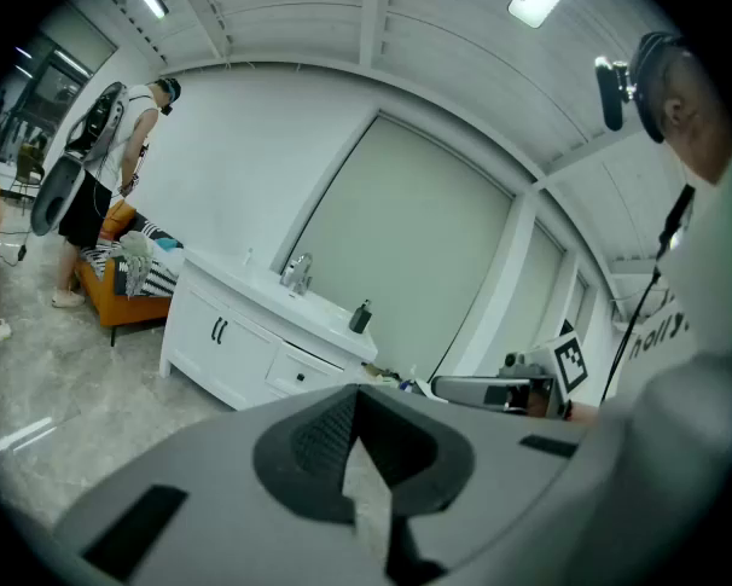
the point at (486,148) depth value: 1.2 m
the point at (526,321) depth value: 1.5 m
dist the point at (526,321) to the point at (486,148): 1.7 m
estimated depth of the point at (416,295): 1.4 m
